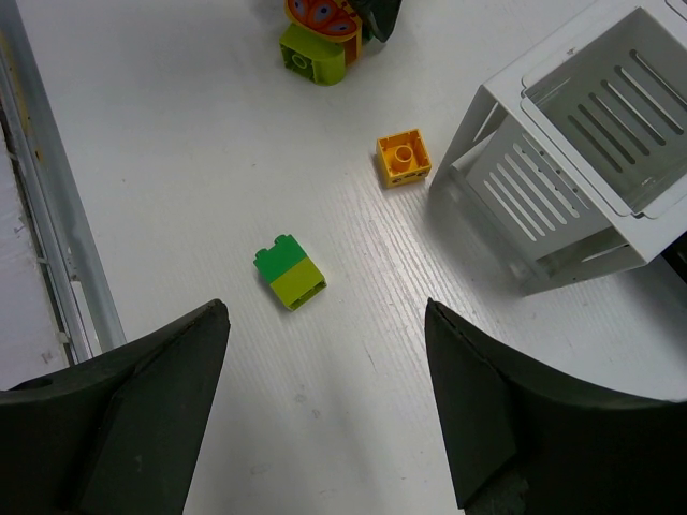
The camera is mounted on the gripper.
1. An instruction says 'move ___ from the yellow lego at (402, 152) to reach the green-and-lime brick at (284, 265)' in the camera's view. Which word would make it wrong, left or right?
Right
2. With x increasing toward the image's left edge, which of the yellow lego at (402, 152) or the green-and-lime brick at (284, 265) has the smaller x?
The yellow lego
